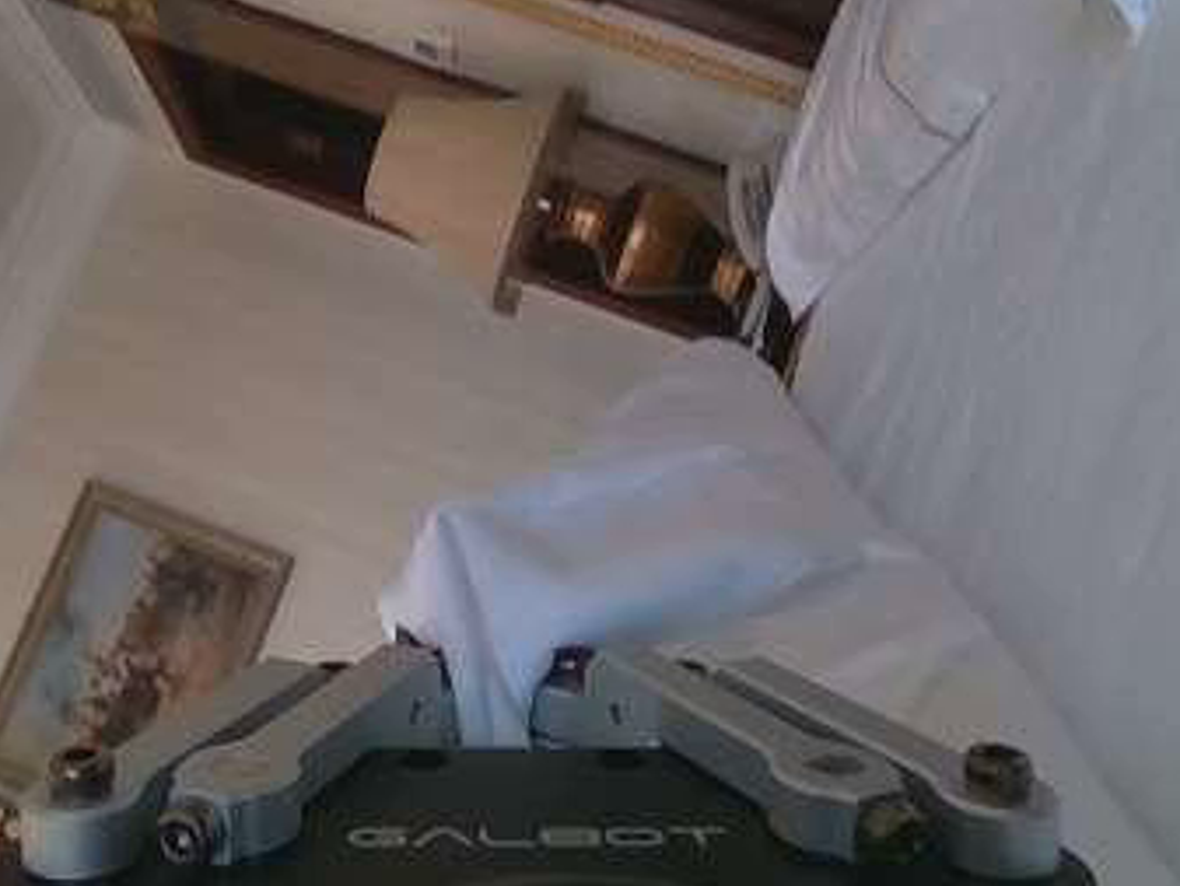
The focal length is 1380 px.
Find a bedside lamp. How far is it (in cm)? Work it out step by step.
Pixel: (463, 180)
Edge pixels: (365, 195), (701, 210)
Size in the image = sqrt((701 - 365)^2 + (210 - 195)^2) = 336 px
Physical size ≈ 60.9 cm
Depth = focal length * physical size / size in the image = 1380 * 60.9 / 336 = 250.1 cm
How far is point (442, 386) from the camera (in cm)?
371.2
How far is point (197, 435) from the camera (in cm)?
370.4
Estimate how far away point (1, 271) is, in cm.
382.6
